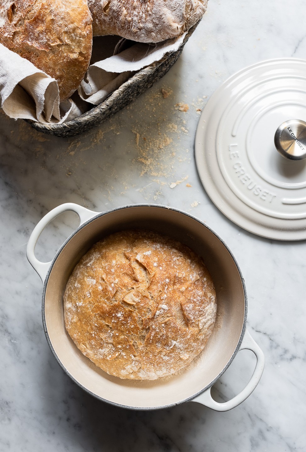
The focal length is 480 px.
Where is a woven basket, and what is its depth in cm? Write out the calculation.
Location: (116, 96)
Edges: (53, 134), (197, 23)
Apparent size = √((197 − 53)² + (134 − 23)²) = 182 px
Real size ≈ 24.0 cm
Depth = focal length × real size ÷ apparent size = 480 × 24.0 ÷ 182 = 63.3 cm
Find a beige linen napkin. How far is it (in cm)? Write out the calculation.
Location: (122, 67)
Edges: (79, 93), (186, 32)
Apparent size = √((186 − 79)² + (93 − 32)²) = 123 px
Real size ≈ 16.8 cm
Depth = focal length × real size ÷ apparent size = 480 × 16.8 ÷ 123 = 65.6 cm
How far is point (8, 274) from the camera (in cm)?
73.5
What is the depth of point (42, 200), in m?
0.738
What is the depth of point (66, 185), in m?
0.737
